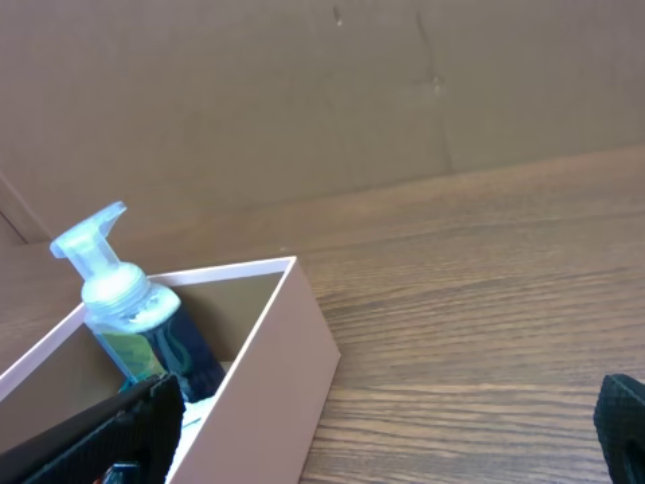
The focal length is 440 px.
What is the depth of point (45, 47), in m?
0.640
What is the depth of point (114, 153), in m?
0.725
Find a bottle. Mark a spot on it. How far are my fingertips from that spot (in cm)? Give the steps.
Where the fingertips would meet: at (382, 400), depth ≈ 9.5 cm
Bottle: at (140, 324), depth ≈ 30.6 cm
Forward = object depth − fingertip depth = 30.6 − 9.5 = 21.1 cm
Right of the fingertips ≈ -17.1 cm
Down from the fingertips ≈ 2.5 cm
Straight-line distance = √(forward² + right² + down²) = √(21.1² + (-17.1)² + 2.5²) = 27.3 cm
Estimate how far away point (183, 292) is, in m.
0.356
